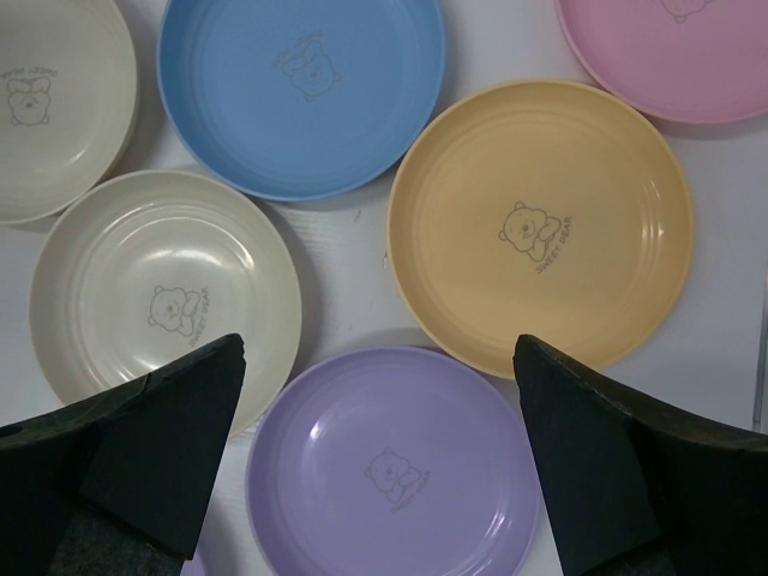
For the lilac plate located at [396, 469] to end up at the yellow-orange plate located at [540, 229], does it shift right or left?
A. left B. right
B. right

in the photo, does the yellow-orange plate located at [540, 229] have to go down or up to get to the lilac plate located at [396, 469]?
A. up B. down
B. down

